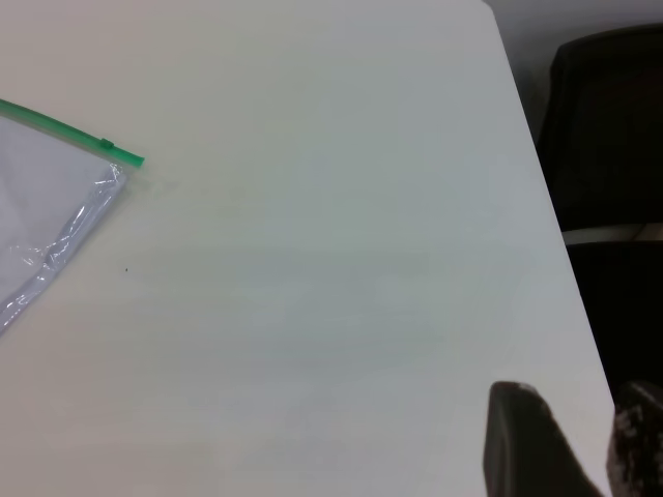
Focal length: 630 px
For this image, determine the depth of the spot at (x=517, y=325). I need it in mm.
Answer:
Around 516 mm
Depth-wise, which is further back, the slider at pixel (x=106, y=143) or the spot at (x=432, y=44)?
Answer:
The spot at (x=432, y=44)
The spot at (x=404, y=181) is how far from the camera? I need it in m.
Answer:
Around 0.586 m
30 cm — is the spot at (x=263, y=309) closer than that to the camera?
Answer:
Nope
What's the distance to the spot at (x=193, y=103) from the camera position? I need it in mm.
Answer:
Around 618 mm
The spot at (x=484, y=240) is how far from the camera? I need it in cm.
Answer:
Around 55.9 cm
